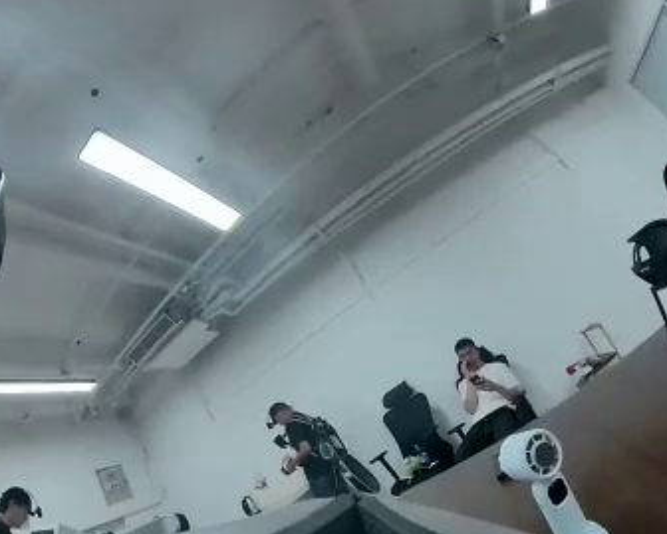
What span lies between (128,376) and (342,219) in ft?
11.18

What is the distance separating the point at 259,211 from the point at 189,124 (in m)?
1.17

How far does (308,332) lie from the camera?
3244 mm

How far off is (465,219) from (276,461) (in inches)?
132.09

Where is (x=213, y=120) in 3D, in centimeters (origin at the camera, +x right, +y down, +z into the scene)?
(-103.9, -131.2, 257.2)

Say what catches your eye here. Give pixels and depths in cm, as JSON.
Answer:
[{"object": "fan", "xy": [546, 485], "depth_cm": 22.8}]

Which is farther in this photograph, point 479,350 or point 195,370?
point 195,370

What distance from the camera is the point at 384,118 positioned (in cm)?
327.1

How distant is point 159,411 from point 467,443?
14.494ft

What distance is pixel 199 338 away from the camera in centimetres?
340.1

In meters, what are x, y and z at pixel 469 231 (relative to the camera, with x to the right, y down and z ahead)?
(1.324, -0.394, 2.850)

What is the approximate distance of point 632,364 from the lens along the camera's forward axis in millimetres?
573

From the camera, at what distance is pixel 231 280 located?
323.6 centimetres

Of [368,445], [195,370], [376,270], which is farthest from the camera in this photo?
[195,370]

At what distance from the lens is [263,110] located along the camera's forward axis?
276.8 centimetres

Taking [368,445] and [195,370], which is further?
[195,370]

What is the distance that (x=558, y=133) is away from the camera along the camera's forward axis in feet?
9.02

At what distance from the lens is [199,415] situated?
357.1 centimetres
